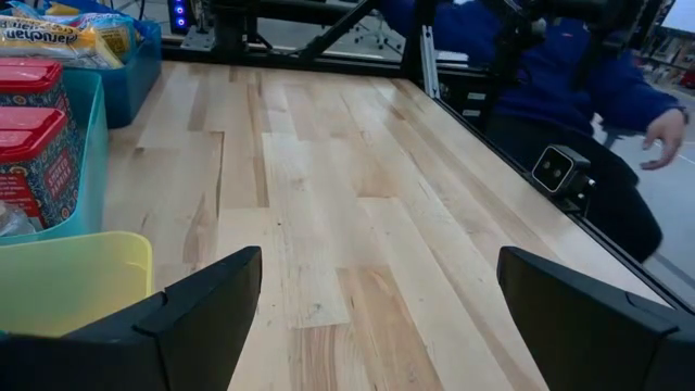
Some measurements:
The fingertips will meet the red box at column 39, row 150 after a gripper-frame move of 7.8 inches to the left, 0.4 inches up and 4.4 inches forward.
